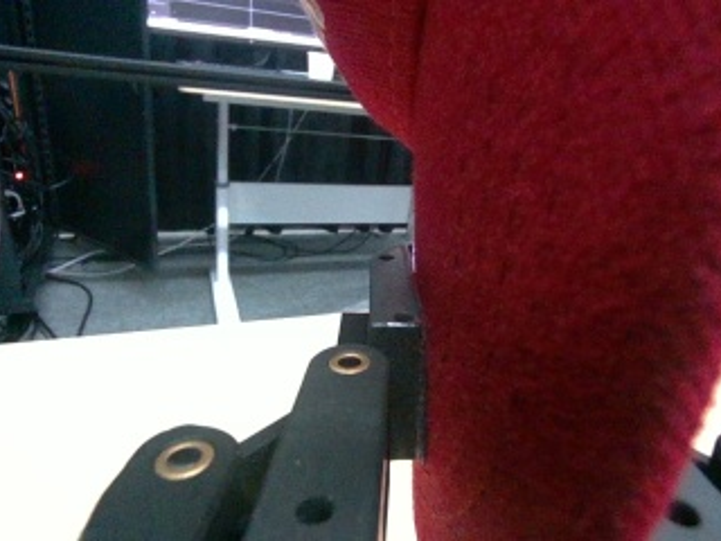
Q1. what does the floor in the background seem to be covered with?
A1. grey carpet

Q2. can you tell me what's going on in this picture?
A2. a black robot gripper is up close to a fuzzy red item above a white surface, with a desk, cables and dark curtains in the background.

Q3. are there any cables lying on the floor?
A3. yes, there are some cables on the floor in the background.

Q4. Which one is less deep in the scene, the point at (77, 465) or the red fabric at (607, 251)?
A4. the red fabric at (607, 251)

